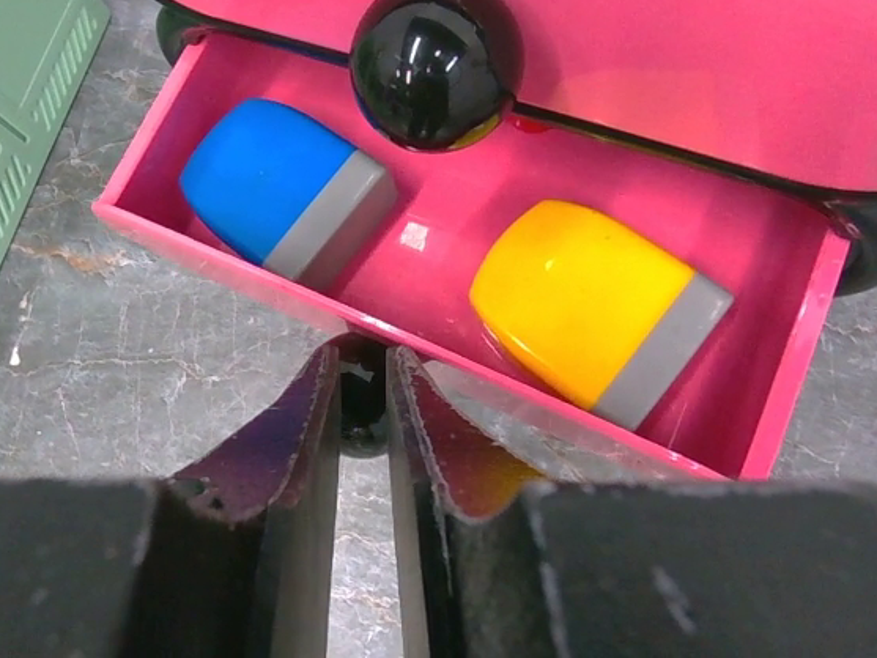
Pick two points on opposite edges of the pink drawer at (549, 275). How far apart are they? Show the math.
True size ≈ 16.8 cm
Edges: (140, 130), (806, 366)
Apparent size = √((806 − 140)² + (366 − 130)²) = 707 px
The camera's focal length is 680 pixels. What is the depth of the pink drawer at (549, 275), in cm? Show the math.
Depth = focal length × true size / apparent size = 680 × 16.8 / 707 = 16.2 cm
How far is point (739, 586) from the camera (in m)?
0.031
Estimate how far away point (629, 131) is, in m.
0.136
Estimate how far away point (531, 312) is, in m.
0.169
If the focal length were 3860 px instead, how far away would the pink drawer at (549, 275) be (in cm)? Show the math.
Depth = focal length × true size / apparent size = 3860 × 16.8 / 707 = 91.7 cm
